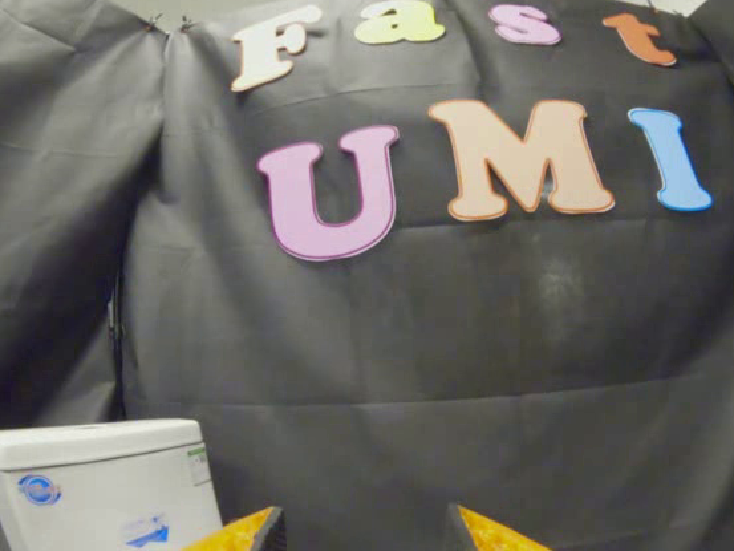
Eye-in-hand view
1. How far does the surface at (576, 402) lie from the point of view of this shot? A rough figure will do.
70 cm
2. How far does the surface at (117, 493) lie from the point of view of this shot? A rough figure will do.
42 cm
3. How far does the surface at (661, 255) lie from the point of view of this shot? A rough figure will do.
73 cm
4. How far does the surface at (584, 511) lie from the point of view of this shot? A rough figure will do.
63 cm
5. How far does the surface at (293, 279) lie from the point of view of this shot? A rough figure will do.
84 cm
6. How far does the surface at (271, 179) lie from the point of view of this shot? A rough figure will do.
90 cm
